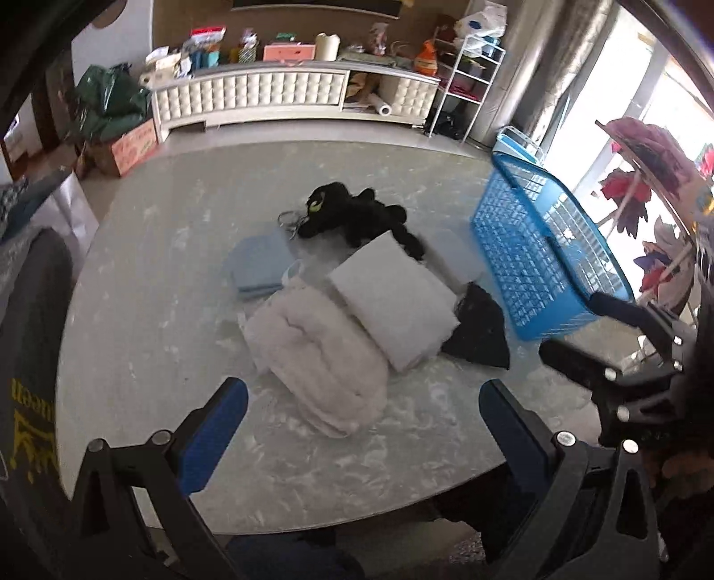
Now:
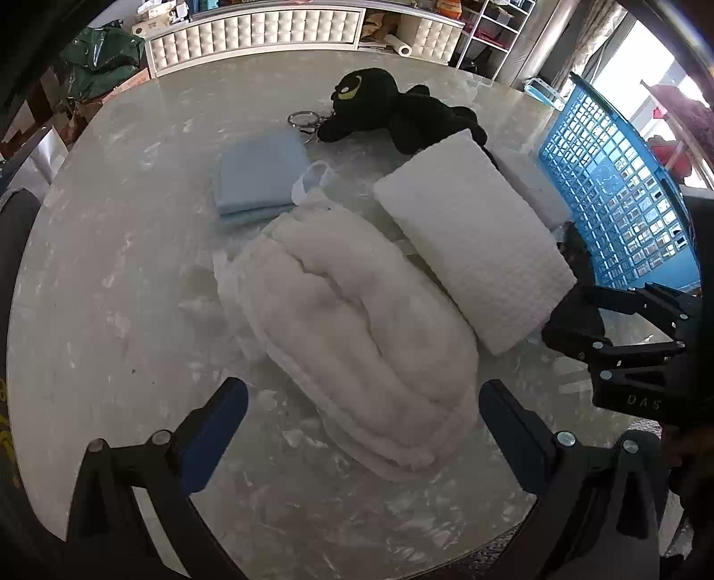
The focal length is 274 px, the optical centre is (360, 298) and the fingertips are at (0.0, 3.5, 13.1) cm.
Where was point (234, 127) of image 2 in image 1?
[241, 222]
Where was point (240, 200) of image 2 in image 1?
[251, 284]
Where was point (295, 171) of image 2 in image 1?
[284, 263]
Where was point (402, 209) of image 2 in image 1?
[345, 288]
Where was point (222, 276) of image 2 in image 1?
[243, 326]
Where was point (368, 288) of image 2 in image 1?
[322, 333]
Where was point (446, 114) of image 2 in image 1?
[381, 215]
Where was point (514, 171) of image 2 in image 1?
[435, 247]
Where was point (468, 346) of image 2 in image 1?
[381, 365]
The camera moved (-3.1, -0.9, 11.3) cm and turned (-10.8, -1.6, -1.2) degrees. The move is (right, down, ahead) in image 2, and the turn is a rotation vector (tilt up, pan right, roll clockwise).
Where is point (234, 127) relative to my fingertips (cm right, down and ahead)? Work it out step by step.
In image 1: (241, 222)
Lens distortion: too large to triangulate
Depth ≈ 18.9 cm
Right of the camera ≈ -11.2 cm
Down from the camera ≈ -15.3 cm
From the fingertips = (right, down, depth) - fingertips = (-11.2, -15.3, 18.9) - (0.0, 3.5, 13.1) = (-11.2, -18.8, 5.8) cm
Between the fingers? no
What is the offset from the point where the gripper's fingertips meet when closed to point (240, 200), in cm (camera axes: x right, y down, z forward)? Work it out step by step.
In image 1: (251, 284)
Lens distortion: too large to triangulate
Depth ≈ 15.0 cm
Right of the camera ≈ -7.4 cm
Down from the camera ≈ -6.0 cm
From the fingertips = (right, down, depth) - fingertips = (-7.4, -6.0, 15.0) - (0.0, 3.5, 13.1) = (-7.4, -9.5, 1.9) cm
Between the fingers? no
